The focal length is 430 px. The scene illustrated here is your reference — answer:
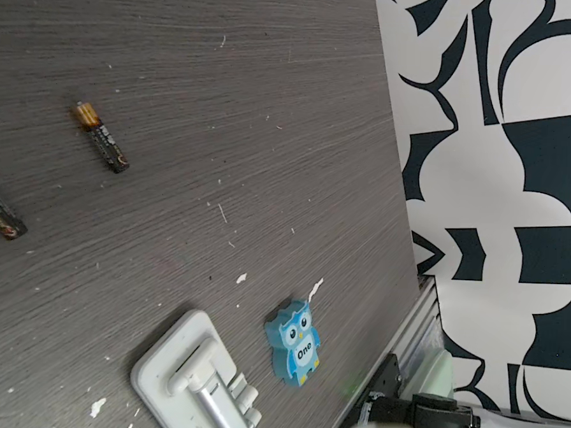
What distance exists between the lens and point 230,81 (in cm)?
39.8

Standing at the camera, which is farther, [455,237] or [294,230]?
[455,237]

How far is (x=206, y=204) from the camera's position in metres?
0.373

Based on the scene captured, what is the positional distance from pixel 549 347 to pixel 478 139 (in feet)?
1.228

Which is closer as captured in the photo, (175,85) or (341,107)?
(175,85)

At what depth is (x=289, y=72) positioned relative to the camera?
1.511 ft

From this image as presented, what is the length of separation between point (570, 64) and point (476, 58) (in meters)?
0.137

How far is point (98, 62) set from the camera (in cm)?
31.3

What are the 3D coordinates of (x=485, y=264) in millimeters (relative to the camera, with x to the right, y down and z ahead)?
(357, 84, 702)

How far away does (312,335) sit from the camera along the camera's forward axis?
44.3 cm

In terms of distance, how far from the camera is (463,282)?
73.8 centimetres

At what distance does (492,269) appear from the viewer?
697 mm

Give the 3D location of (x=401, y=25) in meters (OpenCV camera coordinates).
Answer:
(0.191, -0.285, 0.674)

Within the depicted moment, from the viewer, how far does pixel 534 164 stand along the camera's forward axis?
60.5cm

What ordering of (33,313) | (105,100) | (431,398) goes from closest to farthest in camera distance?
(33,313) < (105,100) < (431,398)

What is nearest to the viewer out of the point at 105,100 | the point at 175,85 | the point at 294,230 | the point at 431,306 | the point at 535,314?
the point at 105,100

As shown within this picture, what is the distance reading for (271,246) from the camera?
1.414 feet

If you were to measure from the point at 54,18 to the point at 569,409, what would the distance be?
0.879m

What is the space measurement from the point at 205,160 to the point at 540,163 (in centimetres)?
51.0

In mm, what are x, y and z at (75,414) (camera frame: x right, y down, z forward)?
(-120, 113, 293)

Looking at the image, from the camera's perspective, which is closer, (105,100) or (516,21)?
(105,100)

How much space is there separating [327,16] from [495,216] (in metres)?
0.403

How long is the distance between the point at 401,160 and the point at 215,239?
460 mm
